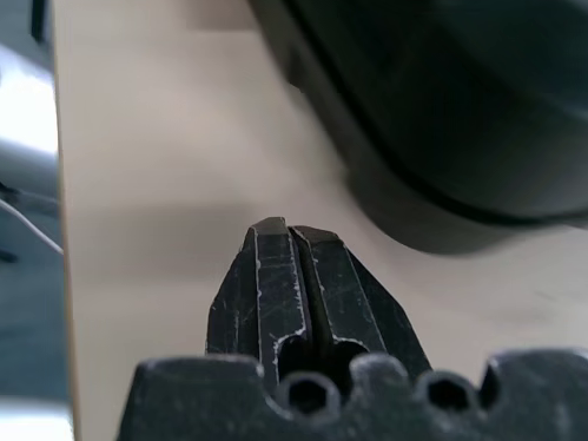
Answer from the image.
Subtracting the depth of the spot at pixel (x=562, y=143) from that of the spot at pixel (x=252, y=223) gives thirty-three millimetres.
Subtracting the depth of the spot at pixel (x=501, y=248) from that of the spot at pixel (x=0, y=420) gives one hundred twenty-six millimetres.
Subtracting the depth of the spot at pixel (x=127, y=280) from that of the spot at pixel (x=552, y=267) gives twenty-six millimetres.
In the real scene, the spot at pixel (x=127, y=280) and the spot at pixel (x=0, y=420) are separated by two hundred twenty-eight millimetres, point to point.
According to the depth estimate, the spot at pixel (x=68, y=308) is one hundred three millimetres from the camera.
